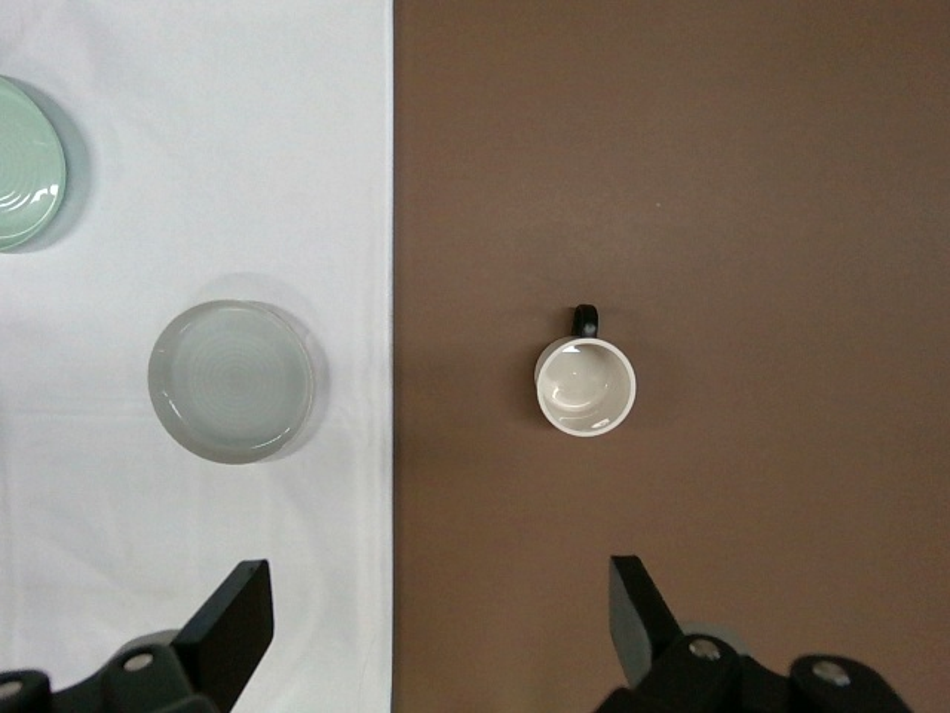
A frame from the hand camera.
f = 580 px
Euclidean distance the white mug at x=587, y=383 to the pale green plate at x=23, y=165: 26in
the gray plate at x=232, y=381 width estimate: 7in
